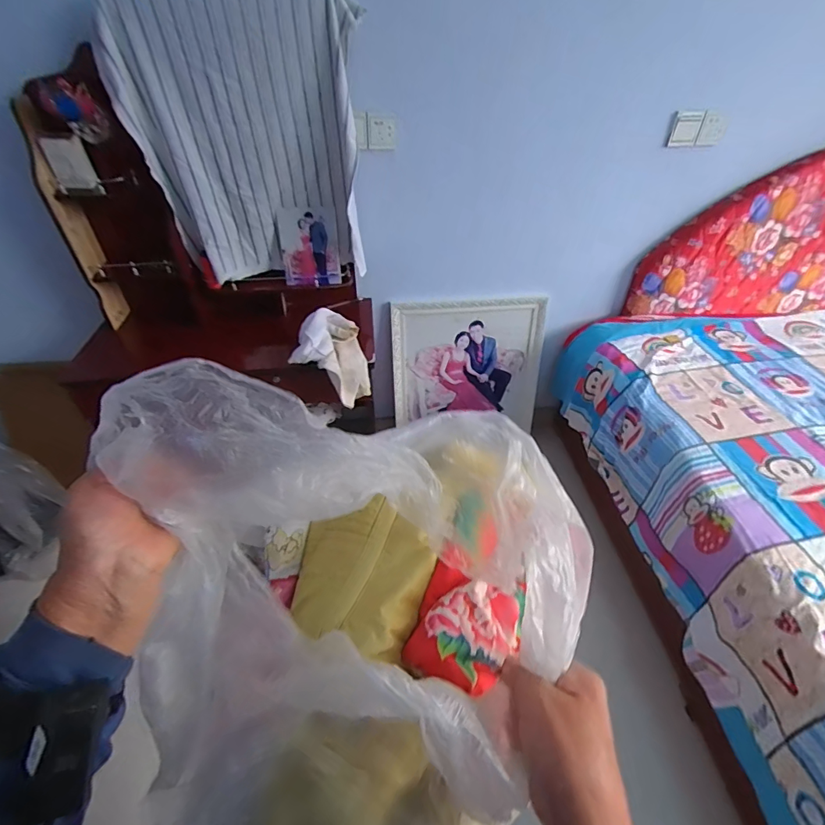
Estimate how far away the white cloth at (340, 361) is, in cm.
127.7
